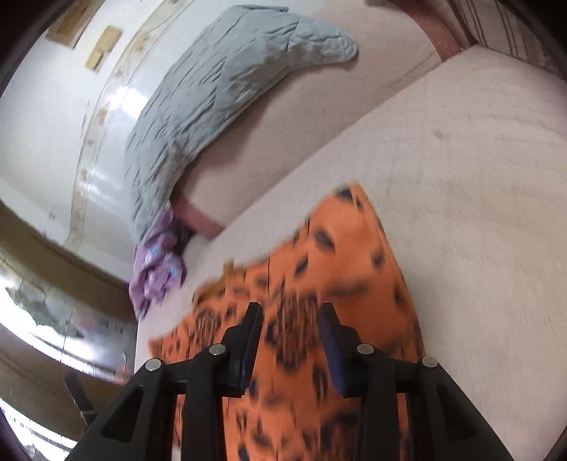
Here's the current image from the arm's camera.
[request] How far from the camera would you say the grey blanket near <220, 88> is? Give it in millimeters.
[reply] 253 millimeters or so.
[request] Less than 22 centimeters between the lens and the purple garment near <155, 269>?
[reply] No.
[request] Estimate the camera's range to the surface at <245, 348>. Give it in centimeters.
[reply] Estimated at 7.9 centimeters.
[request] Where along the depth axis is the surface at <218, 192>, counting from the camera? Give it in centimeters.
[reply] I'd say 42.3 centimeters.
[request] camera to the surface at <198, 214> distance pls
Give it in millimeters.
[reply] Close to 463 millimeters.
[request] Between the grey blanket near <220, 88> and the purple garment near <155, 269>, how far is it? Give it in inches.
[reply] About 17.0 inches apart.
